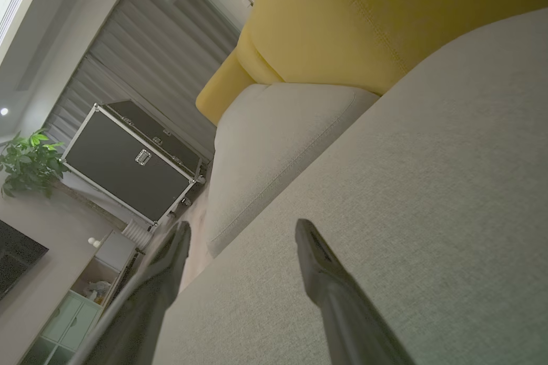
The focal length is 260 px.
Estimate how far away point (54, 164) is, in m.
3.00
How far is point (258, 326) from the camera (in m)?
0.26
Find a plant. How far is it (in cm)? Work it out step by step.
Pixel: (28, 160)
Endpoints: (10, 196), (49, 140)
Size in pixels = √((49 − 10)² + (196 − 140)²) = 68 px
Actual size ≈ 77.9 cm
Depth = focal length × actual size / size in pixels = 260 × 77.9 / 68 = 297.9 cm
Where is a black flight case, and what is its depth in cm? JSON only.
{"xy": [133, 160], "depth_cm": 257.7}
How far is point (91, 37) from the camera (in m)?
3.01
